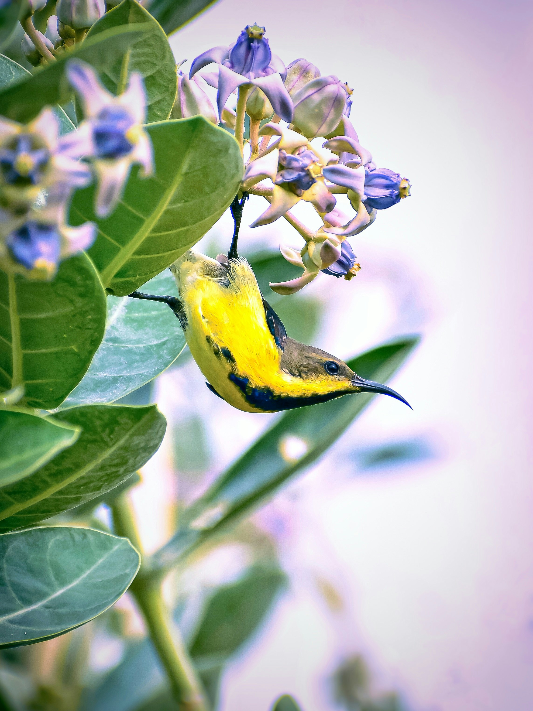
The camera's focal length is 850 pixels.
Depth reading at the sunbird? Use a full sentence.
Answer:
The camera is separated from the sunbird by 0.253 metres.
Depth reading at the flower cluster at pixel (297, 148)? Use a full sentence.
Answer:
The camera is separated from the flower cluster at pixel (297, 148) by 0.218 metres.
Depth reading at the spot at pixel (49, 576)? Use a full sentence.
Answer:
The camera is separated from the spot at pixel (49, 576) by 0.250 metres.
